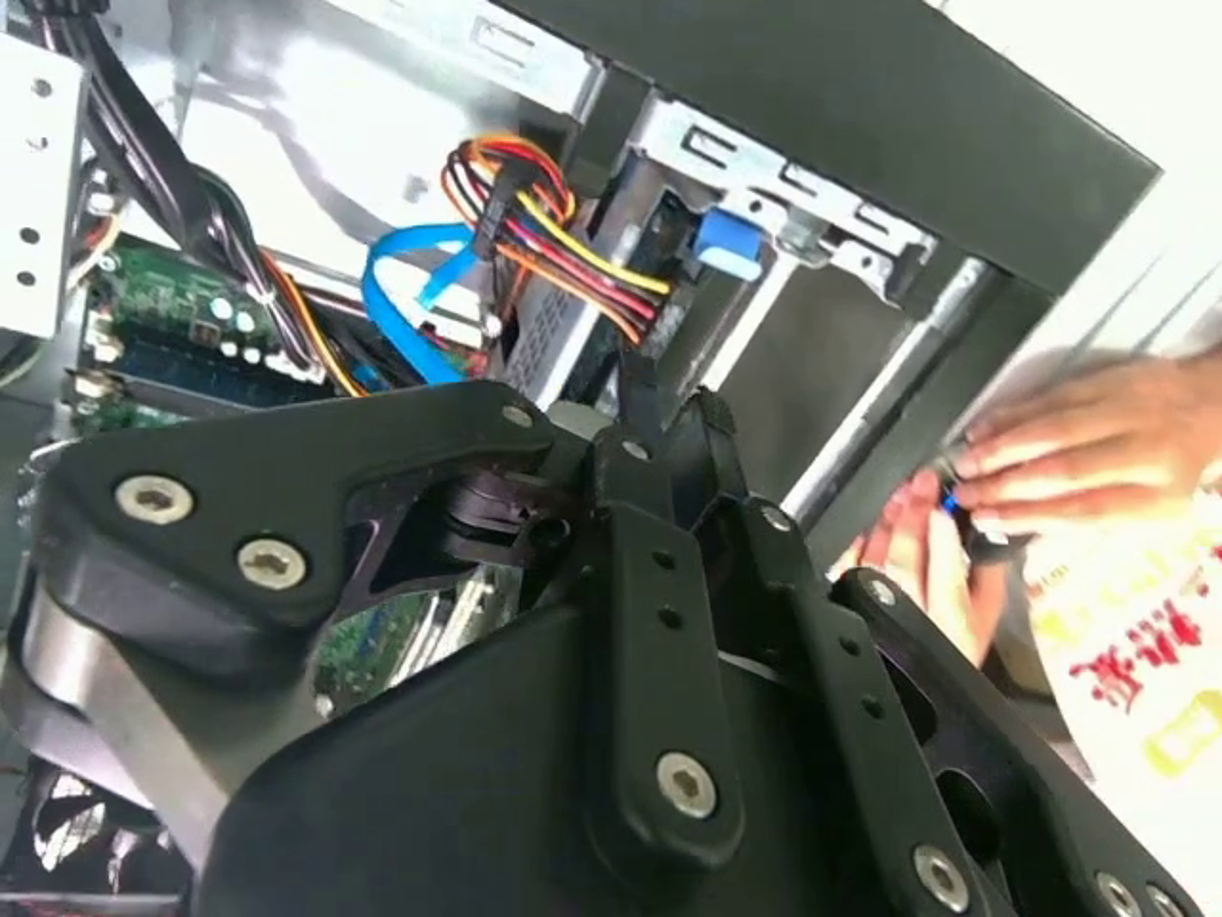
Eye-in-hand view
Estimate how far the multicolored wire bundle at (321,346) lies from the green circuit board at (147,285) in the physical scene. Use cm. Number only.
9.1

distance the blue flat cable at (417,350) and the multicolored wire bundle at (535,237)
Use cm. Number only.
4.0

